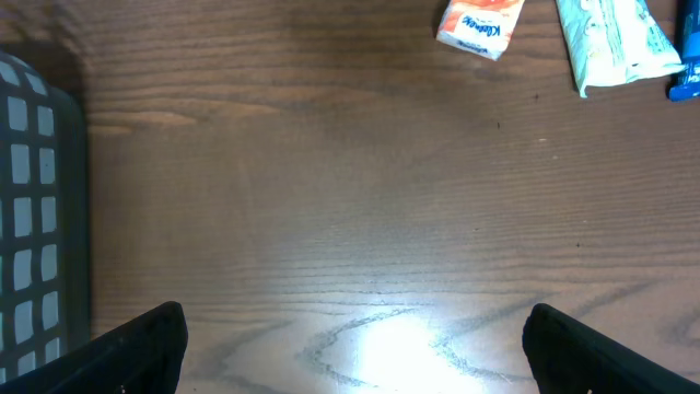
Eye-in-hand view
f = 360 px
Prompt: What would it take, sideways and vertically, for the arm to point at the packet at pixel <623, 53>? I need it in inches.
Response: 8.2 inches right; 2.1 inches up

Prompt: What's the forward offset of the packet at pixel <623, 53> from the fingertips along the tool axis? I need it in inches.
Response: 8.7 inches

